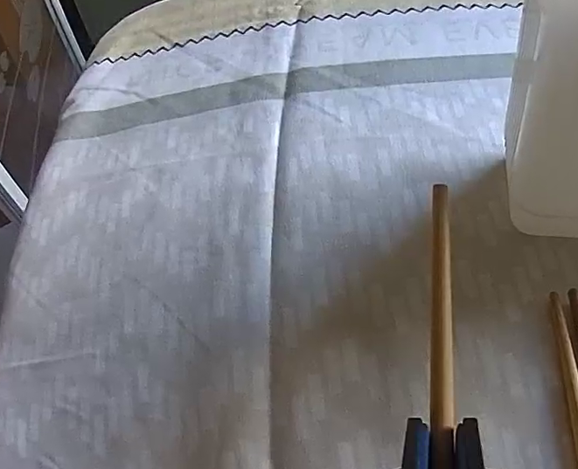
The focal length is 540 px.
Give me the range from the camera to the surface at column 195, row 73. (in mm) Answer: The surface at column 195, row 73 lies at roughly 309 millimeters from the camera.
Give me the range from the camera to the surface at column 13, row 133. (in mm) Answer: The surface at column 13, row 133 lies at roughly 918 millimeters from the camera.
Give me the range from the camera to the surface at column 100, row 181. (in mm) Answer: The surface at column 100, row 181 lies at roughly 273 millimeters from the camera.
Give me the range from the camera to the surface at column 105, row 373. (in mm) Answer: The surface at column 105, row 373 lies at roughly 209 millimeters from the camera.
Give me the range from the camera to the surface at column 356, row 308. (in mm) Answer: The surface at column 356, row 308 lies at roughly 202 millimeters from the camera.
